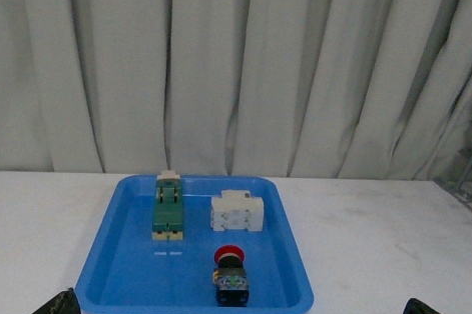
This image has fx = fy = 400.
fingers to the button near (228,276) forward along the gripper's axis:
11.1 inches
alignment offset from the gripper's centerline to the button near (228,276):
right 1.1 inches and down 8.8 inches
